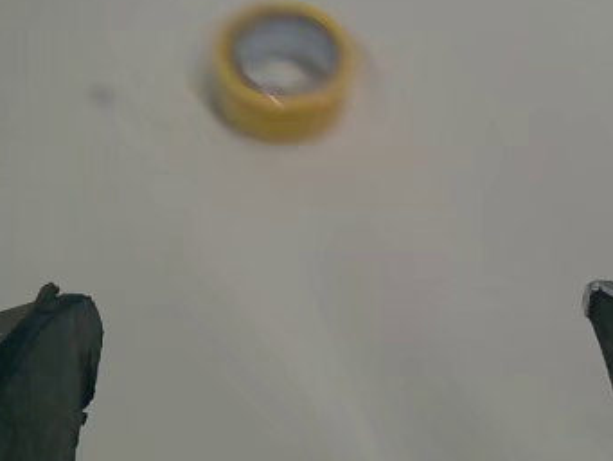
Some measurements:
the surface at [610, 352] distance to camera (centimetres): 9.6
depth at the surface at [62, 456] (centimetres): 8.3
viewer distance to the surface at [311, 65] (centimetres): 24.3
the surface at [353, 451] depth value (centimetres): 15.5
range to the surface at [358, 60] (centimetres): 24.8
